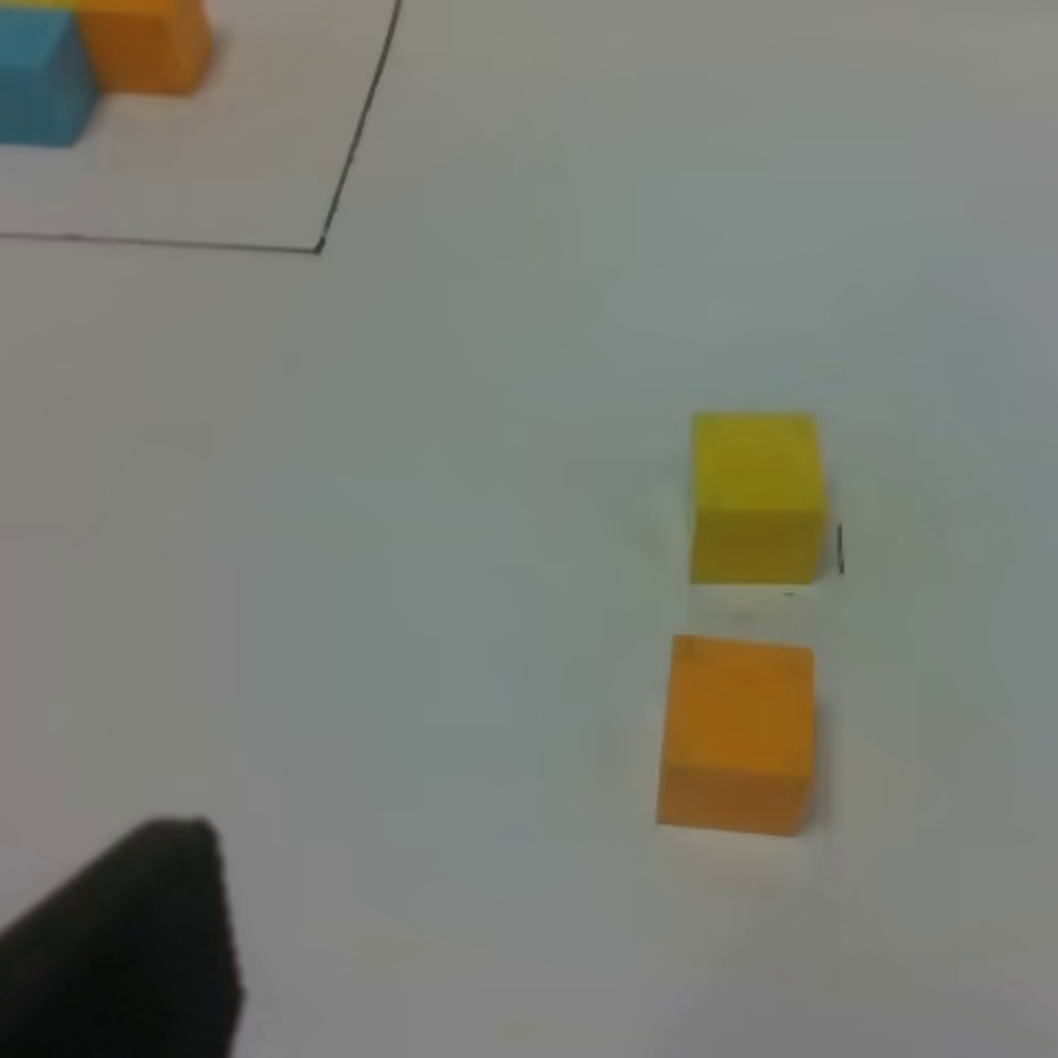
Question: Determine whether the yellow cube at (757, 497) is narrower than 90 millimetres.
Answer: Yep.

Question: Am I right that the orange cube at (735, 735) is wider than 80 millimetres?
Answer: Nope.

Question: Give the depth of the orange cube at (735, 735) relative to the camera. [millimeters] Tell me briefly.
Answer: Approximately 355 millimetres.

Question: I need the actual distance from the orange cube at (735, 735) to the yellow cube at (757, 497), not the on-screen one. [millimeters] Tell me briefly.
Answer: 82 millimetres

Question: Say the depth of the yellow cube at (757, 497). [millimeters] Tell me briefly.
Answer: 403 millimetres or so.

